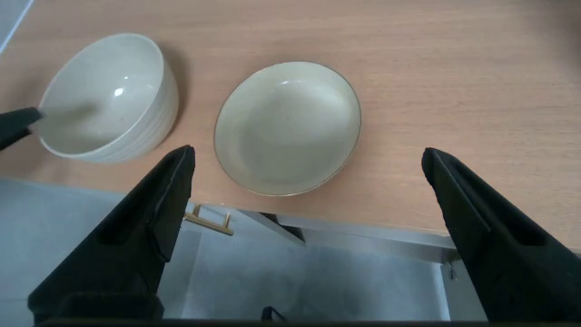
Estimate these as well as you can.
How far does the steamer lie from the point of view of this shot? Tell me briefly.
I don't see any steamer in this image.

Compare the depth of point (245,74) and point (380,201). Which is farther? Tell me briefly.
It would be point (245,74).

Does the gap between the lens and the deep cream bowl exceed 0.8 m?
no

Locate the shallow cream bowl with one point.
(286,127)

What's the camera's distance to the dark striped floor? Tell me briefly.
No dark striped floor in view, so I can't say.

